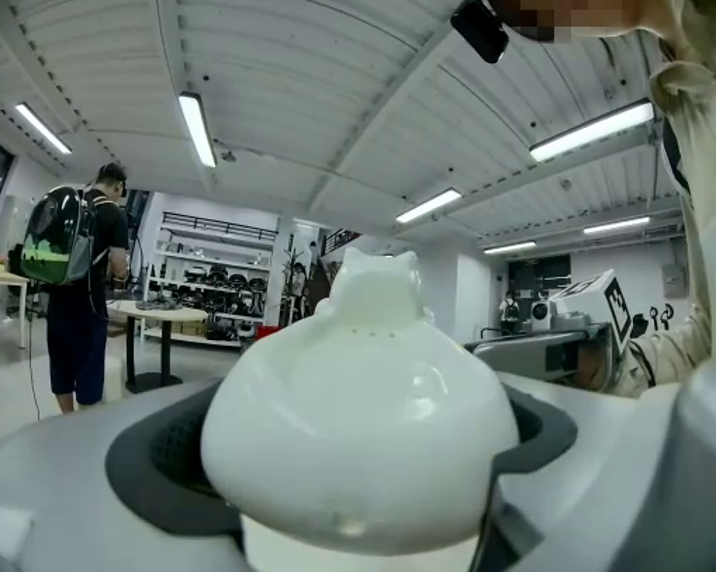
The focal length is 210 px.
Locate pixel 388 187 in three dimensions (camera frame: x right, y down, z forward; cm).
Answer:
(50.4, -161.6, 324.7)

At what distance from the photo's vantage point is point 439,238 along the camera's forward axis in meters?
5.140

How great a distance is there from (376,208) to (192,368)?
405.1 centimetres

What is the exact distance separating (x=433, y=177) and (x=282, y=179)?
2.448 meters

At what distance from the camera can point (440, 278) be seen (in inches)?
200.64

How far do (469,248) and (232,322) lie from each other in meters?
5.478

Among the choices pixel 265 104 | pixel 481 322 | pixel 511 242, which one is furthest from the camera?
pixel 481 322

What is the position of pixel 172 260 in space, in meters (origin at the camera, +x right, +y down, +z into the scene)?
(-3.177, -0.406, 2.952)

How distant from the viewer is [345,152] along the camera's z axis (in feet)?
7.695

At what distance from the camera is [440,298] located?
5054 mm

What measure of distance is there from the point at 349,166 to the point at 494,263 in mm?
4933

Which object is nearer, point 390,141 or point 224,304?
point 390,141

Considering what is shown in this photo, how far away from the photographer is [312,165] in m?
2.612

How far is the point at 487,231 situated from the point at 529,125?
319.1 cm

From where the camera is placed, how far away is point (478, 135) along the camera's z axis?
181.2cm

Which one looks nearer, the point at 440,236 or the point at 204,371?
the point at 204,371

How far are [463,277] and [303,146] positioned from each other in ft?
14.361

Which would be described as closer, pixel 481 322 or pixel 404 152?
pixel 404 152

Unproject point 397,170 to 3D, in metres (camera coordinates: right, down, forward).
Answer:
(0.556, -1.640, 2.743)

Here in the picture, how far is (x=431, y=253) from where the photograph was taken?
5.409m

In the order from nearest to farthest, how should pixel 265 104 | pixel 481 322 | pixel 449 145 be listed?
pixel 265 104 → pixel 449 145 → pixel 481 322

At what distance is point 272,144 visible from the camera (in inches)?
91.30

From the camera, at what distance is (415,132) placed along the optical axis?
6.474ft
